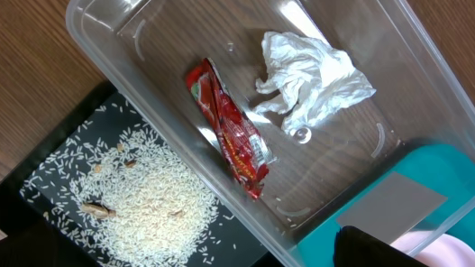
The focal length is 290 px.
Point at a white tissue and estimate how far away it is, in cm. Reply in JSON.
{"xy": [316, 78], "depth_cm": 24.5}
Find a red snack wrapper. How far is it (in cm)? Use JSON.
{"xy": [246, 152], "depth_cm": 28.3}
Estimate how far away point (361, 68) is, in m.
0.299
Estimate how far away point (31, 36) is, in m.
0.277
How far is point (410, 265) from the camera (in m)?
0.066
